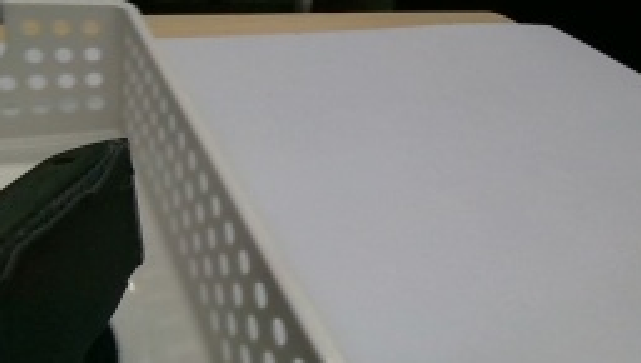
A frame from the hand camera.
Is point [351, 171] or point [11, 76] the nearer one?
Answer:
point [11, 76]
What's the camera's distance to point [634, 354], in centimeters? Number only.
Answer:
27.6
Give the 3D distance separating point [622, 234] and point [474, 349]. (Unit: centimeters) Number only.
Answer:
16.9
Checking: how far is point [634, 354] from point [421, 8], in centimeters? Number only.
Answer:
156.0
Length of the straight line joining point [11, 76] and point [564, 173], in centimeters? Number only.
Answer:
37.8
